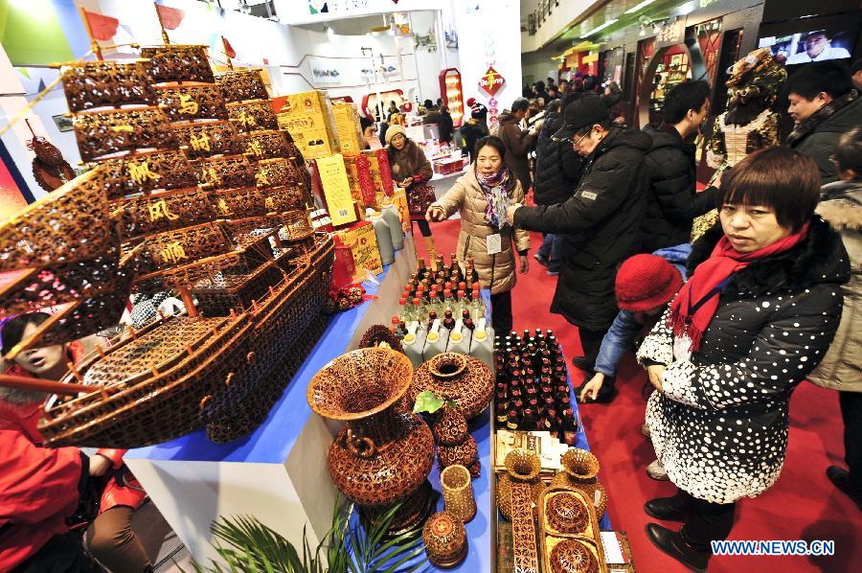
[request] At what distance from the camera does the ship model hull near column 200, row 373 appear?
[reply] Looks like 105 centimetres.
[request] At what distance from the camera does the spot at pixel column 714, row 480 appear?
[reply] Looks like 133 centimetres.
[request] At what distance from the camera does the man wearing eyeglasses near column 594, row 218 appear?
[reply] Looks like 187 centimetres.
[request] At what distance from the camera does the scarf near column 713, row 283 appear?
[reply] Looks like 121 centimetres.
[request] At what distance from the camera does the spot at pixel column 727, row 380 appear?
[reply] Looks like 116 centimetres.
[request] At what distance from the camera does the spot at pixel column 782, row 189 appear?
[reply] Looks like 103 centimetres.
